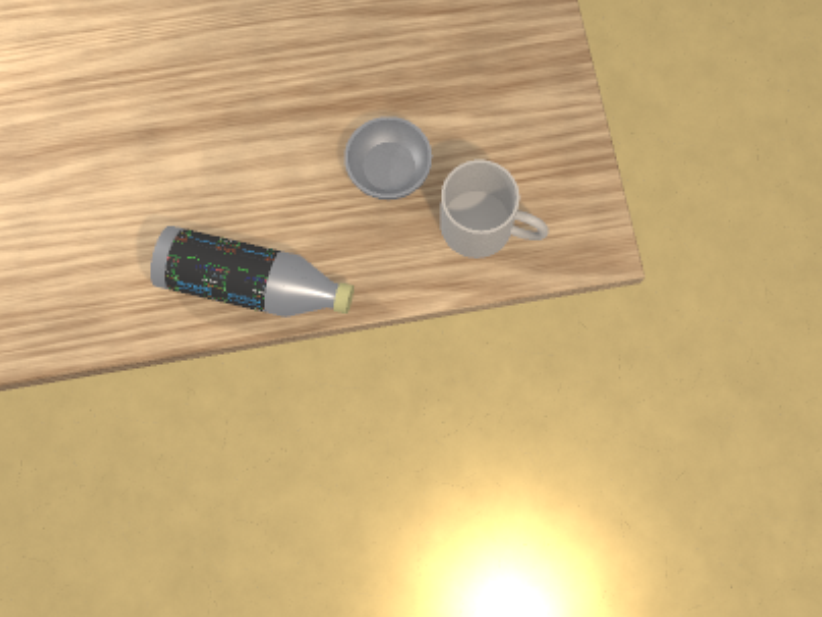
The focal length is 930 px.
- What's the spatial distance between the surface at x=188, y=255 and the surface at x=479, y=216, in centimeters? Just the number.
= 30.3
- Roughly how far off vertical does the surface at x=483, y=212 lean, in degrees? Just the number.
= 90
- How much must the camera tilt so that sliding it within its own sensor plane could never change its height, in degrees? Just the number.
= 13
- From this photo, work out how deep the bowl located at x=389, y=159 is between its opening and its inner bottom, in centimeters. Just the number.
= 2.6
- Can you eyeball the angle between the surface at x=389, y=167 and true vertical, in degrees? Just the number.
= 90
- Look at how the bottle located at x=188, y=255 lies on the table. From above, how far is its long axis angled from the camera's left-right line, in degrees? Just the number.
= 14
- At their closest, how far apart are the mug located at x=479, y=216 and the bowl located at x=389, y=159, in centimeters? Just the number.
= 2.9
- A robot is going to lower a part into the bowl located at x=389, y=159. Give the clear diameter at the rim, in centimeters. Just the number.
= 8.6
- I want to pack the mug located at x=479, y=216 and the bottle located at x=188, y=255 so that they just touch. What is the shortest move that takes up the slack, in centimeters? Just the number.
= 11.0
